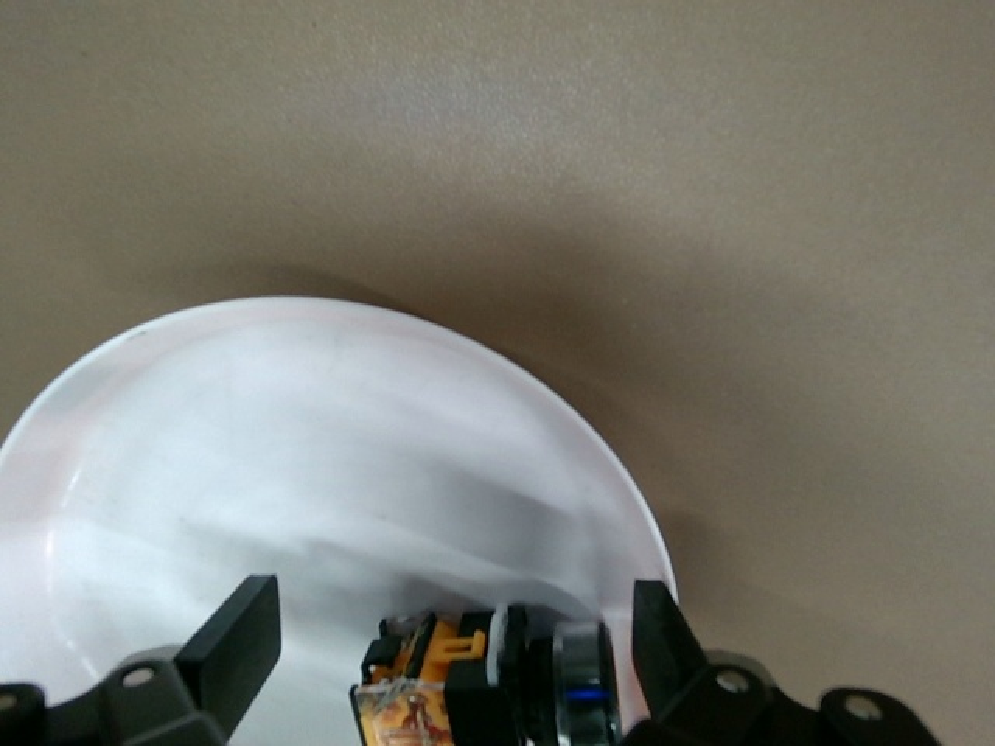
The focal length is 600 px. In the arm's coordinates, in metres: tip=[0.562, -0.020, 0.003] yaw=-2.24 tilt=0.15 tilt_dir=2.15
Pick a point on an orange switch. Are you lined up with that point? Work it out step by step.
Orange switch: pixel (467, 690)
Where the gripper would land: (462, 592)
Gap right in the image ≈ 0.004 m
Gap up in the image ≈ -0.007 m
Image right, in the arm's axes = (cos(yaw), sin(yaw)) = (cos(-2.24), sin(-2.24)) = (-0.620, -0.784)
Image up, in the arm's axes = (-sin(yaw), cos(yaw)) = (0.784, -0.620)
Move = gap right × image right + gap up × image up = 0.004 × (-0.620, -0.784) + (-0.007) × (0.784, -0.620) = (-0.008, 0.001) m
Goal = tip + move = (0.562, -0.020) + (-0.008, 0.001) = (0.554, -0.019) m
Distance to move = √((-0.008)² + 0.001²) = 0.008 m
Lined up (within 0.02 m)? 0.008 < 0.02, so yes
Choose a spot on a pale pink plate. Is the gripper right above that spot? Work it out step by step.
Pale pink plate: pixel (311, 449)
Where the gripper would land: (462, 592)
Gap right in the image ≈ -0.038 m
Gap up in the image ≈ 0.041 m
Image right, in the arm's axes = (cos(yaw), sin(yaw)) = (cos(-2.24), sin(-2.24)) = (-0.620, -0.784)
Image up, in the arm's axes = (-sin(yaw), cos(yaw)) = (0.784, -0.620)
Move = gap right × image right + gap up × image up = -0.038 × (-0.620, -0.784) + 0.041 × (0.784, -0.620) = (0.056, 0.004) m
Goal = tip + move = (0.562, -0.020) + (0.056, 0.004) = (0.618, -0.016) m
Distance to move = √(0.056² + 0.004²) = 0.056 m
Lined up (within 0.02 m)? 0.056 ≥ 0.02, so no
